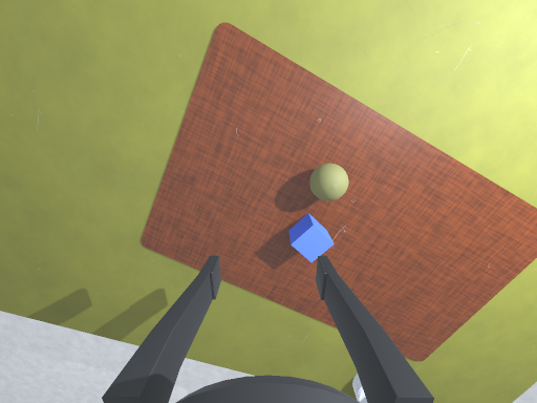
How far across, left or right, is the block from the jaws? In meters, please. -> 0.045 to the right
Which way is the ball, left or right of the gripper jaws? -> right
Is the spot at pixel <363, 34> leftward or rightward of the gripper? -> right
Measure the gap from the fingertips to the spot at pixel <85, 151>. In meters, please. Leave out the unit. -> 0.250
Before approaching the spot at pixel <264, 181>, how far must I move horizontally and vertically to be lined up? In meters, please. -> 0.004 to the left, then 0.035 up
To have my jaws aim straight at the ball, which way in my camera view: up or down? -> up
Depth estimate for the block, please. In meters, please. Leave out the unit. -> 0.235
